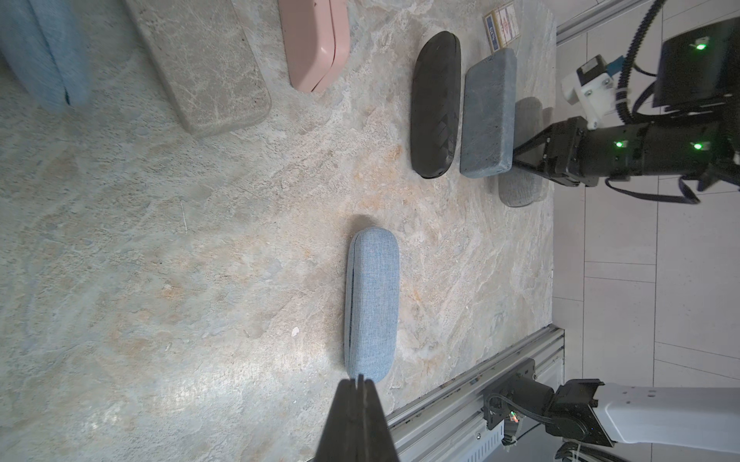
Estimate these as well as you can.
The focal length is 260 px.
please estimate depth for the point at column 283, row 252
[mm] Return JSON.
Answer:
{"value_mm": 245}
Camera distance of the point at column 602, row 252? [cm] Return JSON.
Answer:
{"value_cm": 60.6}
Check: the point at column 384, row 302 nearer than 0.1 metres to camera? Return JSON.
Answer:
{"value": false}
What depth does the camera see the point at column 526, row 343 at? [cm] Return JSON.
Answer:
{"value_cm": 55.3}
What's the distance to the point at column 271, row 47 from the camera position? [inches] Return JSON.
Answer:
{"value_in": 9.3}
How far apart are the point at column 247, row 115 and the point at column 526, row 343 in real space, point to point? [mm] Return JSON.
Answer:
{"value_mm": 640}
